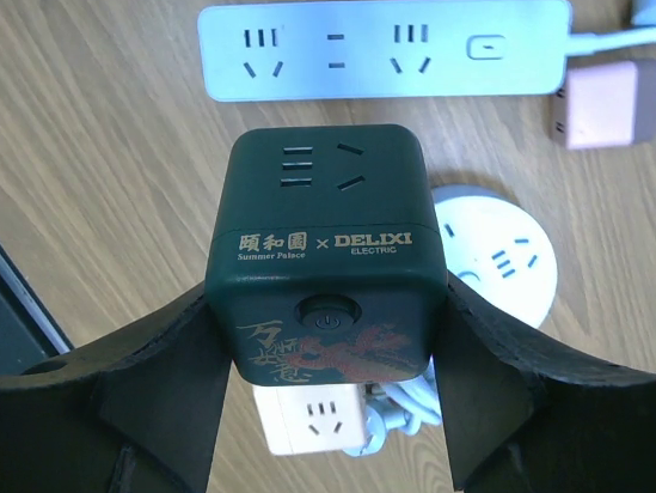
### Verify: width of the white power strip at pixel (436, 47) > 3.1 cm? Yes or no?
yes

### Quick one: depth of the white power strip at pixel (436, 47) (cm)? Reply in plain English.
The picture puts the white power strip at pixel (436, 47) at a depth of 22.0 cm.

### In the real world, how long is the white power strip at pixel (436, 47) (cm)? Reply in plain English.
Tip to tip, the white power strip at pixel (436, 47) measures about 17.1 cm.

